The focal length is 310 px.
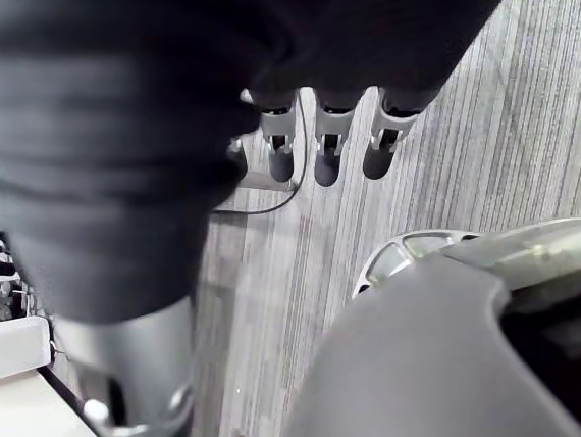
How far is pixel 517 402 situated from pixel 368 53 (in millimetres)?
97

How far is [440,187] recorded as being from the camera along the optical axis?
0.561 m

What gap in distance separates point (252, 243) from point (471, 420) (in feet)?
2.314

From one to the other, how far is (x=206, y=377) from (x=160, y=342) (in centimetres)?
93.7

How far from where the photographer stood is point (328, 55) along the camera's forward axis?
0.076 metres

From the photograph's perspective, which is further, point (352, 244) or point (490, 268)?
point (352, 244)

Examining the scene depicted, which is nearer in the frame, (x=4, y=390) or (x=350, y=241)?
(x=350, y=241)

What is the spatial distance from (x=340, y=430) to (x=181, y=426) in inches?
1.83

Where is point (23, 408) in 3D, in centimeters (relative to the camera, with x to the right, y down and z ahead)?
(-105.3, 75.2, 112.4)

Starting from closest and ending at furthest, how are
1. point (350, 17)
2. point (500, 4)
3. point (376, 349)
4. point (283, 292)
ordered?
1. point (350, 17)
2. point (376, 349)
3. point (500, 4)
4. point (283, 292)

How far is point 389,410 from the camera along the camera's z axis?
8.8cm

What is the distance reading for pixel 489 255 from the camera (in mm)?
176

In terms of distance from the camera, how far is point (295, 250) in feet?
2.327

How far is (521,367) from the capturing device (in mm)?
92

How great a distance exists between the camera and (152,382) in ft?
0.220

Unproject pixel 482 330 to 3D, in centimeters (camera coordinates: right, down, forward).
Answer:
(6.4, 3.7, 10.4)

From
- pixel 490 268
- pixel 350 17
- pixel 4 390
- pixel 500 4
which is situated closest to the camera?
pixel 350 17

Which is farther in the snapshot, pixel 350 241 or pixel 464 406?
pixel 350 241

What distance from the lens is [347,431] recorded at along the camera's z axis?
3.50 inches

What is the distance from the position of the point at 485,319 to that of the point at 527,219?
0.501 metres

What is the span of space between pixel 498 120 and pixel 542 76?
3.15 inches

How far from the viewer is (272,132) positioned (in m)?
0.152

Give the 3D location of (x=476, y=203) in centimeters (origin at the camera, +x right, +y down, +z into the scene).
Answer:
(31.4, -2.5, 53.6)
